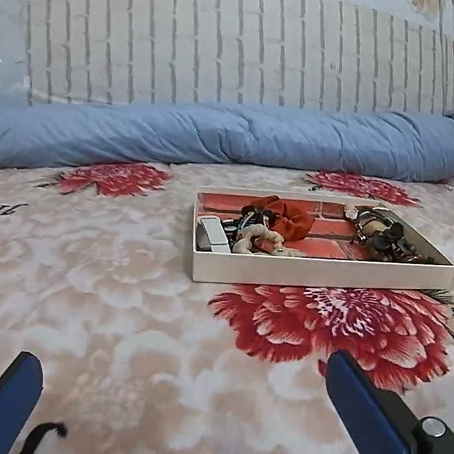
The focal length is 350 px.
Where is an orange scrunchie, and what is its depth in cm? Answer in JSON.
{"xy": [292, 223], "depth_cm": 43.8}
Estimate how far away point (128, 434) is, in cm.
19.4
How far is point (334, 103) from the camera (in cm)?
117.2
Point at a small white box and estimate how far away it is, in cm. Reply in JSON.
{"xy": [329, 236], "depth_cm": 47.0}
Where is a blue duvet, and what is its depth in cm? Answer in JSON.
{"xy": [407, 147], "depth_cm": 80.8}
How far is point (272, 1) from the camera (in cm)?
100.2
